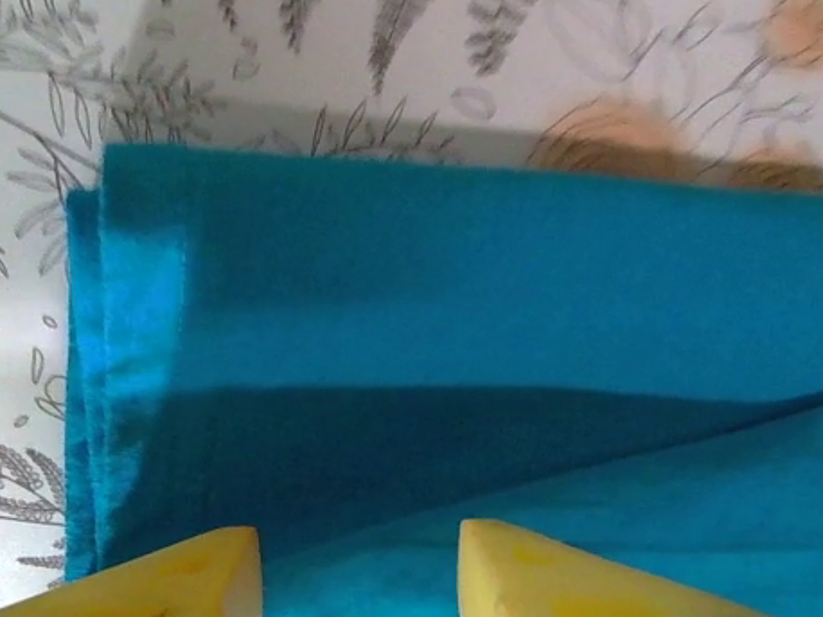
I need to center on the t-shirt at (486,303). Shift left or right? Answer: Right.
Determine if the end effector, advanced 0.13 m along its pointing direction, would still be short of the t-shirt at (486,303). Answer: No.
